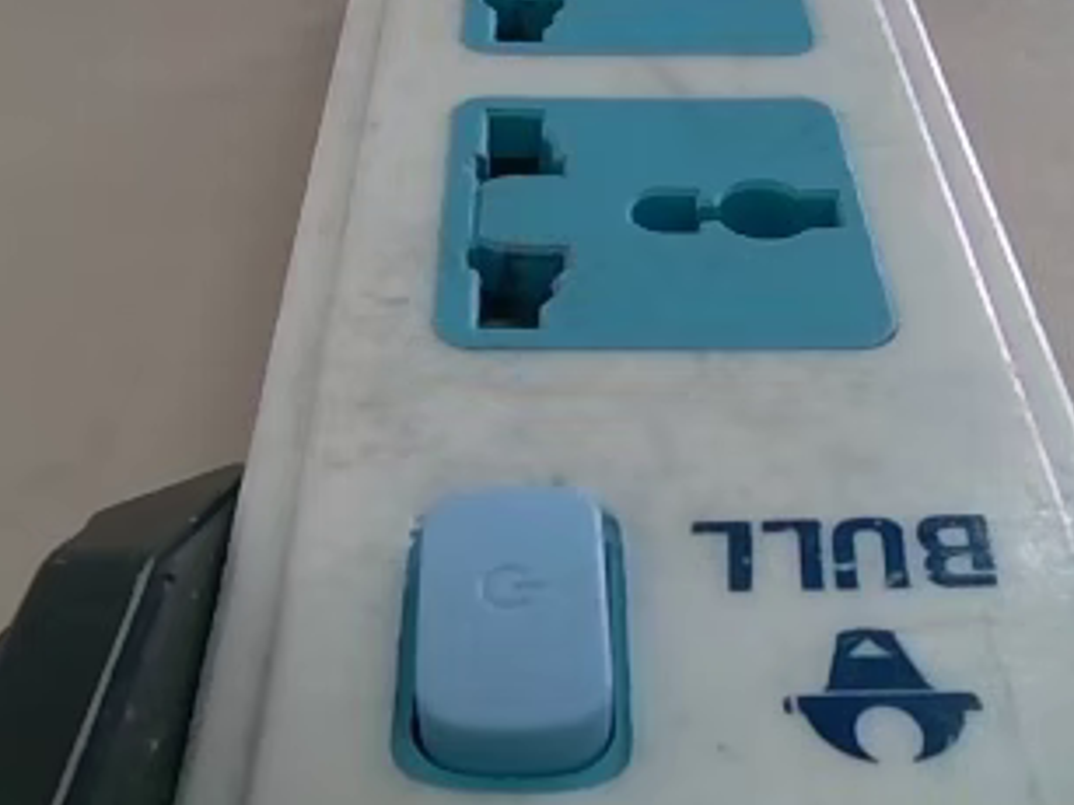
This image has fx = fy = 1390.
Would cropping away the left half of the photo leave the power strip in it? Format: JSON
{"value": "yes"}
If this photo were printed as a transparency, would the power strip appear on the left or right when viewed face-up? Format: JSON
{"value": "right"}
